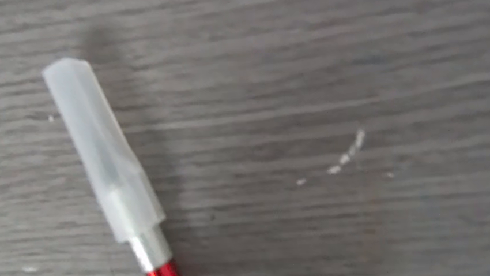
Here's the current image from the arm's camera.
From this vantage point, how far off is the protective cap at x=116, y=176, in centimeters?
9.2 cm
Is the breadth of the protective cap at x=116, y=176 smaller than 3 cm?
yes
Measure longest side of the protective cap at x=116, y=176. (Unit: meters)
0.044 m
